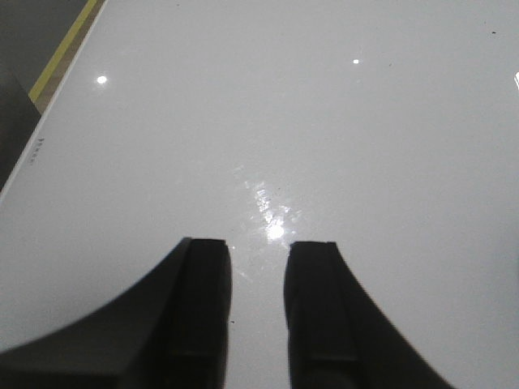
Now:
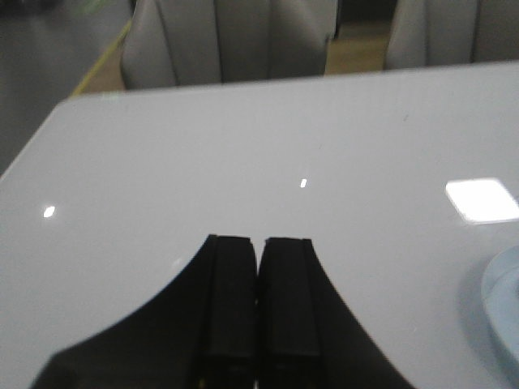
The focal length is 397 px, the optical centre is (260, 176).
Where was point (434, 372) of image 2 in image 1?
[482, 332]
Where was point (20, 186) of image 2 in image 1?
[81, 98]
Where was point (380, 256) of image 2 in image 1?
[443, 205]
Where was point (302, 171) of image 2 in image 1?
[367, 97]
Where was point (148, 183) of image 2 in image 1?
[205, 102]
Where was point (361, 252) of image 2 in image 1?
[423, 199]
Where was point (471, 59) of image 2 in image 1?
out of view
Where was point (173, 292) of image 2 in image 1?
on the gripper
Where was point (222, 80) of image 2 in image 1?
out of view
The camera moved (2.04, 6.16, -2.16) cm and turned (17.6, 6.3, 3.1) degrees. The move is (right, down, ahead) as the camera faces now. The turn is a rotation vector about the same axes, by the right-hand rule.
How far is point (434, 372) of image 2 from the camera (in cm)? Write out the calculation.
Match in image 1: (482, 332)
Lens distortion: small
With the camera's turn undone = (482, 332) rotated by (-17.6, -6.3, -3.1) degrees = (474, 468)
Parallax in y = 468 - 372 = 96 px
Pixels from centre = 468 - 176 = 292 px
Depth = (focal length × move down - pixels from centre × move ahead) / parallax = (397 × 6.16 - 292 × (-2.16)) / 96 = (2445.52 - (-630.72)) / 96 = 3076.24 / 96 = 32.0 cm
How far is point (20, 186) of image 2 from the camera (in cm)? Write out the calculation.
Match in image 1: (81, 98)
Lens distortion: small
With the camera's turn undone = (81, 98) rotated by (-17.6, -6.3, -3.1) degrees = (26, 232)
Parallax in y = 232 - 186 = 46 px
Pixels from centre = 232 - 176 = 56 px
Depth = (focal length × move down - pixels from centre × move ahead) / parallax = (397 × 6.16 - 56 × (-2.16)) / 46 = (2445.52 - (-120.96)) / 46 = 2566.48 / 46 = 55.8 cm
